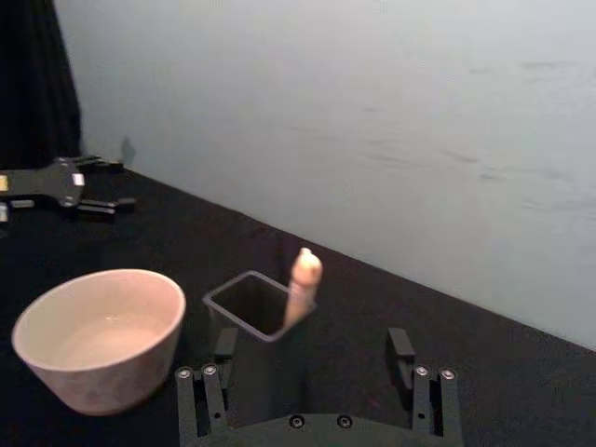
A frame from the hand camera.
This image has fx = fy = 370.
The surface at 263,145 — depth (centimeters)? 61.0 cm
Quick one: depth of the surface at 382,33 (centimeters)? 44.0 cm
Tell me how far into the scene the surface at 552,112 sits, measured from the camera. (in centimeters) 36.5 cm
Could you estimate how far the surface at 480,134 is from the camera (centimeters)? 41.2 cm
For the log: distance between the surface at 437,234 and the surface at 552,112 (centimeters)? 18.5 cm
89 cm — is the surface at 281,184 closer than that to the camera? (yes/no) Yes
